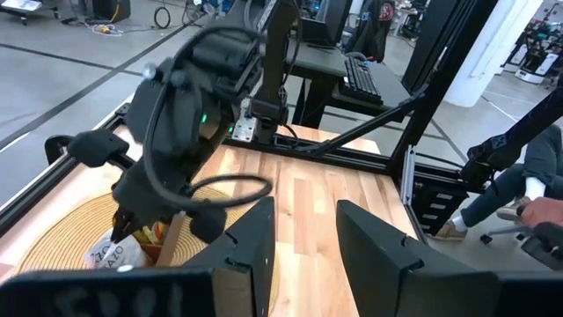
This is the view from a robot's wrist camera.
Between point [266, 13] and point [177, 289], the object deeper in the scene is point [266, 13].
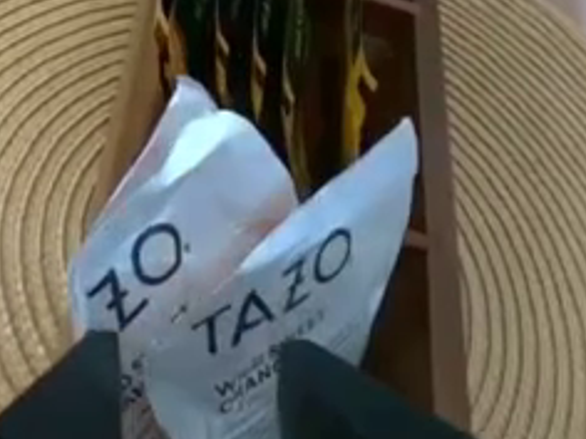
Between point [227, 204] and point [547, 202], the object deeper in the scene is point [547, 202].
